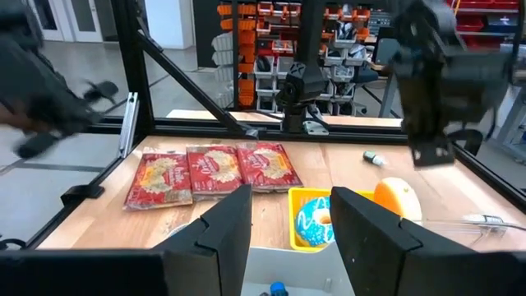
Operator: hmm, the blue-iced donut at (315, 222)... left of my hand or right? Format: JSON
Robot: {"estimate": "right"}
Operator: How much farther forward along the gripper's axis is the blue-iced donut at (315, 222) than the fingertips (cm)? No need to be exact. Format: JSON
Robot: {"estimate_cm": 17}
